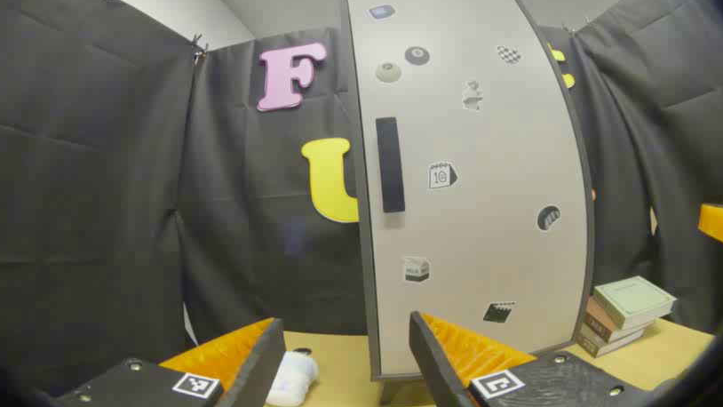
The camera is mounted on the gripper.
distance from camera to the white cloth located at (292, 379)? Looks like 51.9 cm.
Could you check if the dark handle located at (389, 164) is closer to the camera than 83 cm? Yes
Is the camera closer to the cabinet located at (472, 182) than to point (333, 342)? Yes
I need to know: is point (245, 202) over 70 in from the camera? No
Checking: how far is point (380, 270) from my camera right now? Looks like 44.1 cm.
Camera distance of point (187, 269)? Roughly 100.5 cm from the viewpoint.
